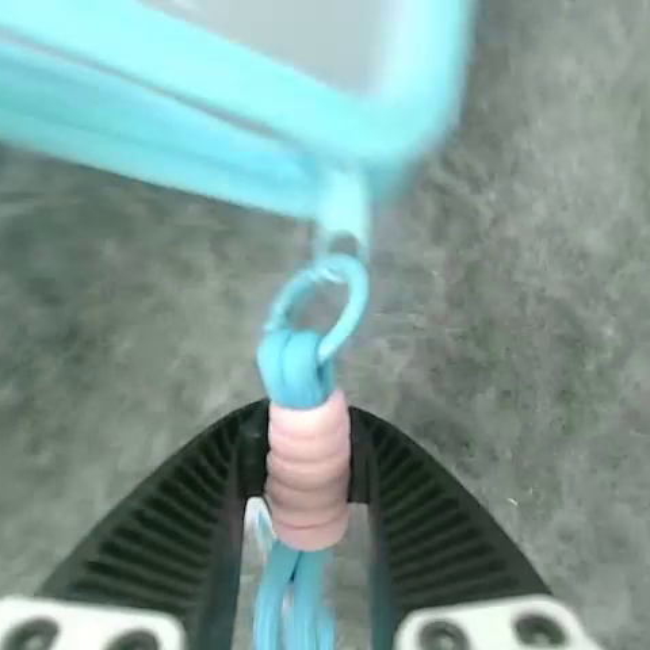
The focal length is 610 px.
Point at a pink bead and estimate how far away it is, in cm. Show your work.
Pixel: (308, 459)
Opposite edges: (269, 469), (349, 471)
Apparent size = sqrt((349 - 269)**2 + (471 - 469)**2) = 80 px
True size ~ 1.5 cm
Distance from the camera = focal length * true size / apparent size = 610 * 1.5 / 80 = 11.4 cm
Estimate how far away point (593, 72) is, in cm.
18.2
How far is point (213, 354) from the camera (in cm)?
19.0
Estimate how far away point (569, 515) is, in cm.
20.4
